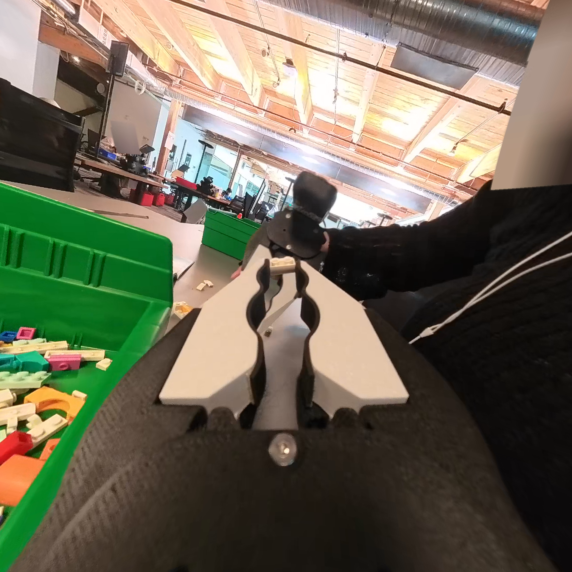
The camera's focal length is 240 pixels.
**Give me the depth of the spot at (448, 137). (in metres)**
Approx. 4.431 m.

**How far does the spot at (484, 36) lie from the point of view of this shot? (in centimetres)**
Approx. 174.8 cm.

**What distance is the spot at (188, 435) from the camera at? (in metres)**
Approx. 0.052 m.

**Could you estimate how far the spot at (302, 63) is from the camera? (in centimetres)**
Approx. 388.1 cm.

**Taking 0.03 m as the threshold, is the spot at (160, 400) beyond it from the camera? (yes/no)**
Yes.

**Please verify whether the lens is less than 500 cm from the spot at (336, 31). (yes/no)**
Yes.

